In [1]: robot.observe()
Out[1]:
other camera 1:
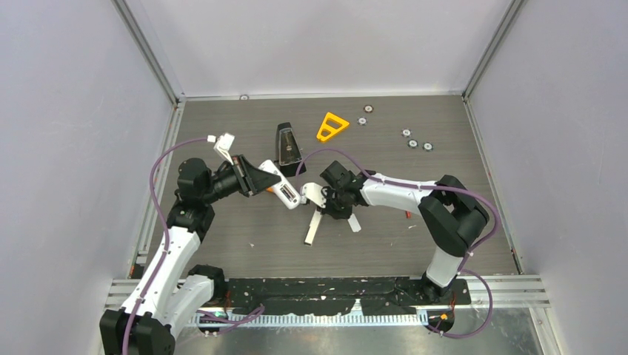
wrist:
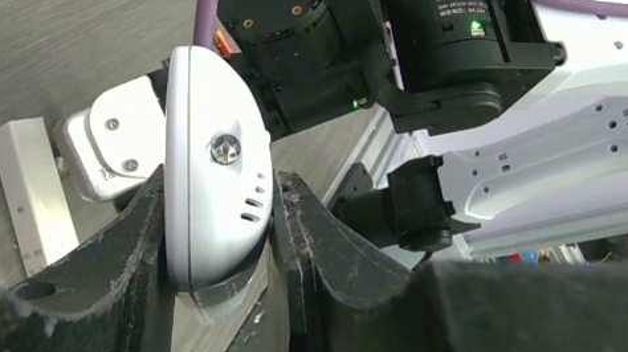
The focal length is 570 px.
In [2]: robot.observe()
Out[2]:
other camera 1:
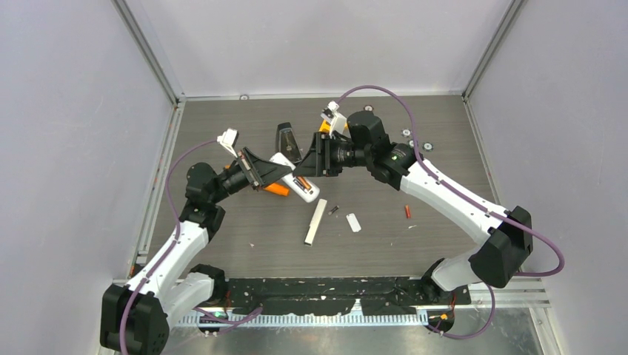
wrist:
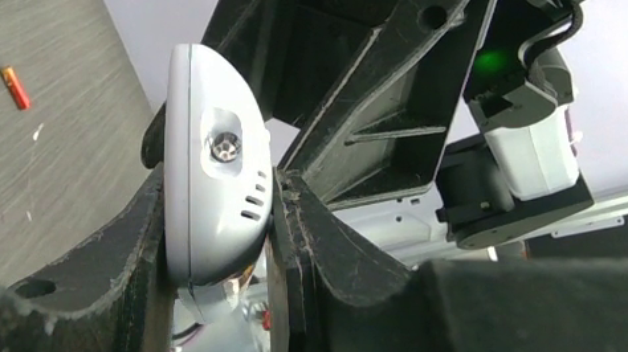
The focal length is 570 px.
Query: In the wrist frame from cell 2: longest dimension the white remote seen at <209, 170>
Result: approx. 4.1 cm
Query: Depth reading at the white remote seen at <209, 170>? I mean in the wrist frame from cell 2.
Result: approx. 9.8 cm
